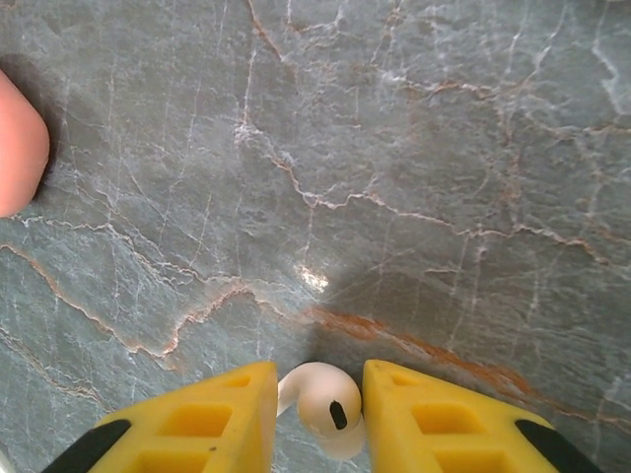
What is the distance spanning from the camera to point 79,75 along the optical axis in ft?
0.401

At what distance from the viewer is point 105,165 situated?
0.123 metres

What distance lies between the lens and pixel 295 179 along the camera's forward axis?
94 millimetres

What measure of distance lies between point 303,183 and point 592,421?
0.252 ft

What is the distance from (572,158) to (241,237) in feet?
0.251

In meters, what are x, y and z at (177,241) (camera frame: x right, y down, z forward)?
(-0.042, 0.003, 0.114)

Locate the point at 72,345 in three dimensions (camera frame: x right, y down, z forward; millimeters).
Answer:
(-95, 43, 147)

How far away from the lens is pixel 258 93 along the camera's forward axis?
95 mm

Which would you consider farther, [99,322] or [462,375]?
[99,322]

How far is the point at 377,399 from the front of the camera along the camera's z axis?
0.251ft

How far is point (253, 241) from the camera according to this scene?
0.102 m

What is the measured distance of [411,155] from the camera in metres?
0.081

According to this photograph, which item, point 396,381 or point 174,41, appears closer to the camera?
point 396,381

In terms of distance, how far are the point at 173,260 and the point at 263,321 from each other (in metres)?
0.035

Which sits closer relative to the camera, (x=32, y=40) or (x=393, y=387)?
(x=393, y=387)

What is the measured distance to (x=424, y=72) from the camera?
7.7 centimetres

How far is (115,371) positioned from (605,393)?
14.4cm

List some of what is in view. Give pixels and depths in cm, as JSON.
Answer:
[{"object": "white earbud", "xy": [327, 406], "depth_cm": 8.6}]
